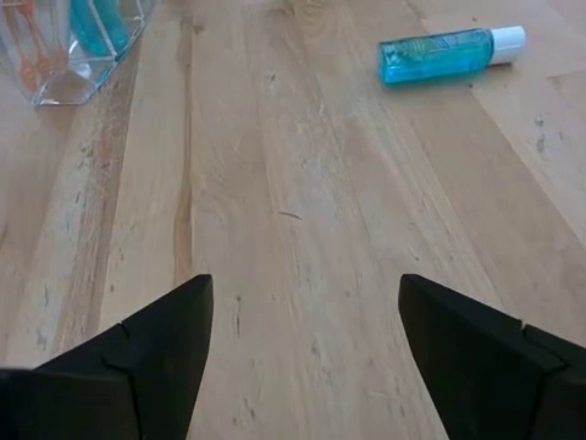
How far should the jaws open to grab the white cap at (508, 45) in cm?
=> 2.1 cm
What distance separates the white cap at (508, 45) from the camera in cm?
=> 25.5 cm
How far away from the viewer does the cup at (57, 55) sit in cm?
=> 30.4 cm
